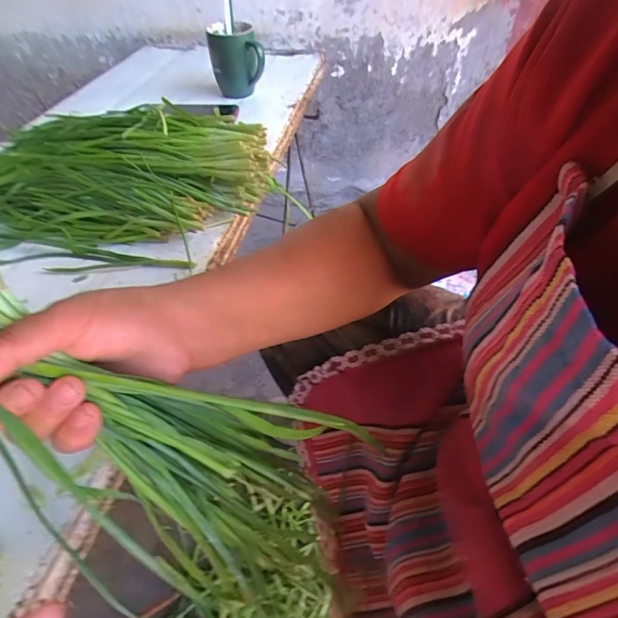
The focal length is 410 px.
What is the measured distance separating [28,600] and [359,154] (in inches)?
46.54

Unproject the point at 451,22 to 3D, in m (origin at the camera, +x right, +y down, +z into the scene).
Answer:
(0.327, -0.656, 0.941)

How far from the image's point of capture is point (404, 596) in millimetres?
325

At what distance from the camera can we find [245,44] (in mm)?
690

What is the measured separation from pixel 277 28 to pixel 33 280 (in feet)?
2.801

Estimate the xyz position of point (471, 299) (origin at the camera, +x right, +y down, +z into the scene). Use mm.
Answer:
(107, -6, 270)

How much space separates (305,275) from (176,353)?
4.27 inches

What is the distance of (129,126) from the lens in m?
0.507

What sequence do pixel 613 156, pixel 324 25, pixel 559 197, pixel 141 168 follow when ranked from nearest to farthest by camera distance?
1. pixel 613 156
2. pixel 559 197
3. pixel 141 168
4. pixel 324 25

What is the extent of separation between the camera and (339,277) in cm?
31.6

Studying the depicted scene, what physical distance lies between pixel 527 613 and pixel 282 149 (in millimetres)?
641

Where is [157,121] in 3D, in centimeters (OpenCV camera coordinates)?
(-18.7, -23.1, 50.8)

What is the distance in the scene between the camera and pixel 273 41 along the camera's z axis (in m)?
1.003

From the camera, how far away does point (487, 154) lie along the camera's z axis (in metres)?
0.231

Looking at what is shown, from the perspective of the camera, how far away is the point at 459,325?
0.387 meters

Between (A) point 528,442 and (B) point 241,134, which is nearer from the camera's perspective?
(A) point 528,442

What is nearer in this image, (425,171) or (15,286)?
(425,171)

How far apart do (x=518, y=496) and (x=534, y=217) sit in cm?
14.6

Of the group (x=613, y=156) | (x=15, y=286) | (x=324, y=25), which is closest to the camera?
(x=613, y=156)

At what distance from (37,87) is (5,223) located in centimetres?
96.0

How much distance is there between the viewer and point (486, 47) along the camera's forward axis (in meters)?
0.969

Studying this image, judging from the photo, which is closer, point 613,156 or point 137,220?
point 613,156

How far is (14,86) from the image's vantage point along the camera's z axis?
1.200 metres
